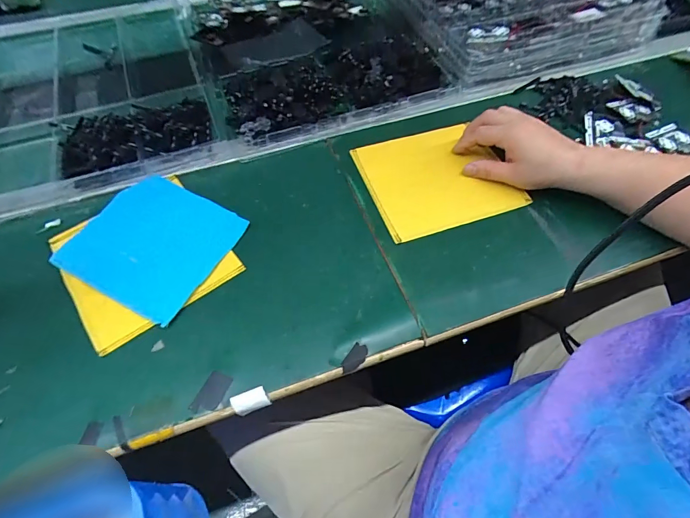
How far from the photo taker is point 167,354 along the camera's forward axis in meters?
0.34

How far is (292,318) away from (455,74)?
16.98 inches

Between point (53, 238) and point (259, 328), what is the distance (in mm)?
267

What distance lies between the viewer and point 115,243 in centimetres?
41.7

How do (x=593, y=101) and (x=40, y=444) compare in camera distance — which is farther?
(x=593, y=101)

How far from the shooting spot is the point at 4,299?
14.96 inches

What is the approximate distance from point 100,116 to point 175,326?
1.126 feet

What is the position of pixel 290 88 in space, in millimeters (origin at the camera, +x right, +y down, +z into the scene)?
(-74, -233, 513)

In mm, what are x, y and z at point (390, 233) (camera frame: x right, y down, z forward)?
(50, -28, 413)

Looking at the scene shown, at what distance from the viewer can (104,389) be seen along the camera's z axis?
329mm

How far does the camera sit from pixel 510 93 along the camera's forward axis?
1.847 feet

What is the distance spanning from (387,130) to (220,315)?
0.34m

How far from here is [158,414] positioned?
0.32 m

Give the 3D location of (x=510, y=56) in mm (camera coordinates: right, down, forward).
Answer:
(235, -286, 534)

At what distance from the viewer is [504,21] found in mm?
574

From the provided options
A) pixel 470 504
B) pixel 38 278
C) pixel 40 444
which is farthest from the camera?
pixel 38 278

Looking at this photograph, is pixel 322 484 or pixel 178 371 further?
pixel 322 484

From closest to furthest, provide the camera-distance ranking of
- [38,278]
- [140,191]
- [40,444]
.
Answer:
[40,444] < [38,278] < [140,191]

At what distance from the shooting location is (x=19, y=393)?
0.33m

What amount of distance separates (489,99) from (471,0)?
18.5 centimetres

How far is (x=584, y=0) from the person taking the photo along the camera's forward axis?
0.60m

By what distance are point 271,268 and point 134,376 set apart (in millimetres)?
159

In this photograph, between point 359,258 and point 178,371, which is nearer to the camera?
point 178,371
